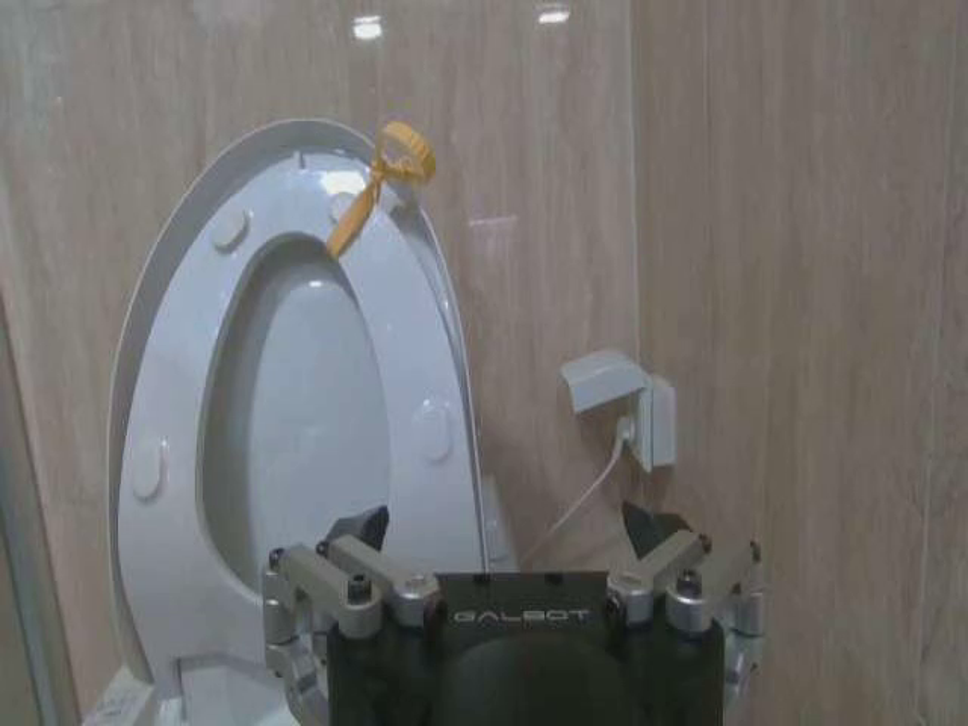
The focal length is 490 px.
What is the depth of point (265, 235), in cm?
53.8
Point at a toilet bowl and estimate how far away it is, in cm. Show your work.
Position in the image: (291, 394)
Endpoints: (109, 455), (468, 388)
Size in pixels = sqrt((468 - 109)**2 + (455 - 388)**2) = 365 px
Real size ~ 39.6 cm
Depth = focal length * real size / size in pixels = 490 * 39.6 / 365 = 53.2 cm
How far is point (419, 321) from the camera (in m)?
0.51
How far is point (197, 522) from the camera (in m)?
0.50
